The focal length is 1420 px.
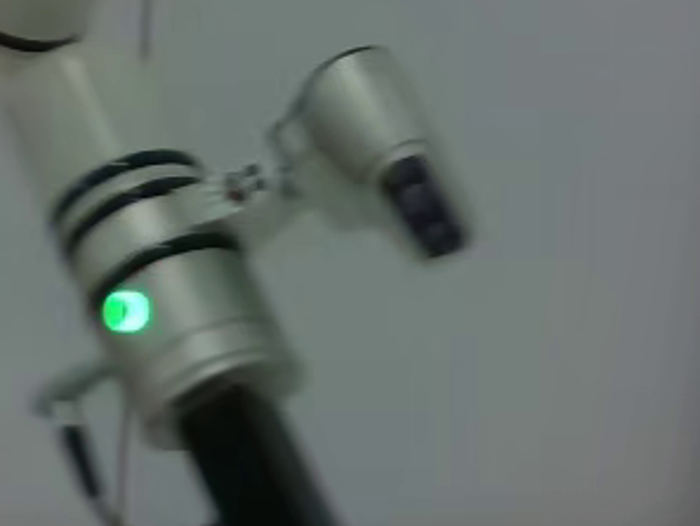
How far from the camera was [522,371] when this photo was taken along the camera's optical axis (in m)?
0.853

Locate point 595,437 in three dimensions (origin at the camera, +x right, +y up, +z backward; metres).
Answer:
(0.148, -0.106, -0.874)

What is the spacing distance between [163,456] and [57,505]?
2.59 inches

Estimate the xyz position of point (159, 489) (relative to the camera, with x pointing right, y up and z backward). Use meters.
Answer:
(-0.109, -0.129, -0.806)

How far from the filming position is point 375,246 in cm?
81.2

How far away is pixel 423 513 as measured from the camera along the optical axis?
2.797ft

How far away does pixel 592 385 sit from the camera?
2.845 ft

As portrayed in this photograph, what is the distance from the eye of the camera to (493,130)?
32.29 inches

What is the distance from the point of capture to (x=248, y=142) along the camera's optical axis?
78.2 centimetres

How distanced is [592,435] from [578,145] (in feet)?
0.580

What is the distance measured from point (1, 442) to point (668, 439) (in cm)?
40.2

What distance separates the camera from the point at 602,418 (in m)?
0.873

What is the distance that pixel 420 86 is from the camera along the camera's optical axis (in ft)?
2.639

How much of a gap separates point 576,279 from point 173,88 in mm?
265

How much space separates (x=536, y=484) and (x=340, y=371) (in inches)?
5.72

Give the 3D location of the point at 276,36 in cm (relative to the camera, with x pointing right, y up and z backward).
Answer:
(-4.0, 12.3, -77.8)

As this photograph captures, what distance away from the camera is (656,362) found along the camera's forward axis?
87.6 centimetres

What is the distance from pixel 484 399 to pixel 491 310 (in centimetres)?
5.4
